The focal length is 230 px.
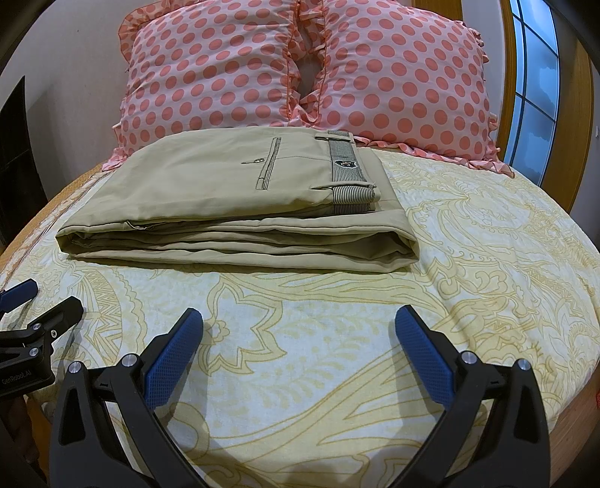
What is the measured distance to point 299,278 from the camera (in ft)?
0.456

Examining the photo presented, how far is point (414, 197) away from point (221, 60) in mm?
415

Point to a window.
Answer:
[533, 94]

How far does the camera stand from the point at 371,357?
0.318 ft

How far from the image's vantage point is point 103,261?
5.90 inches

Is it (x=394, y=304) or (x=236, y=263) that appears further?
(x=236, y=263)

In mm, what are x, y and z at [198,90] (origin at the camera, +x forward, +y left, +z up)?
(338, 195, 296)

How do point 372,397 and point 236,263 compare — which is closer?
point 372,397

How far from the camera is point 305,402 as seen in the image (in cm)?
8.1

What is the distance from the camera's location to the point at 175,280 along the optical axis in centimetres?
13.7

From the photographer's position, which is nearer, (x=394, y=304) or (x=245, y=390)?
(x=245, y=390)

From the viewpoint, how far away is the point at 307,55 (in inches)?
15.12

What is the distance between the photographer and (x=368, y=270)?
14.1 cm

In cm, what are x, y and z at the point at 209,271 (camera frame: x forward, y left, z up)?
(14.4, 6.0, -1.7)

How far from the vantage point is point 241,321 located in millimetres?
115

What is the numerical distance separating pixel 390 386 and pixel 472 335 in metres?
0.058

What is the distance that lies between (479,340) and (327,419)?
9.1 cm

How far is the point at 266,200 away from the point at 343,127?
0.293 meters
